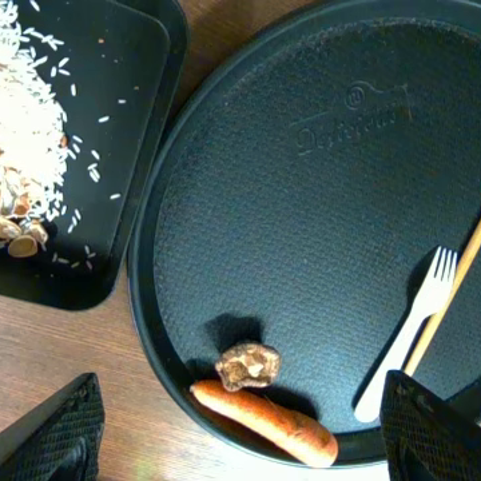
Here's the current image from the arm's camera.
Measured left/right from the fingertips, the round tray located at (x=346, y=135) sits 68 mm right.
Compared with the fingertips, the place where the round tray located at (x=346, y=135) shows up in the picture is higher.
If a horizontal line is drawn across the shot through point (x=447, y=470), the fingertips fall above it.
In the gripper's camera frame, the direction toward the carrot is down.
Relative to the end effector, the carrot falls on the right.
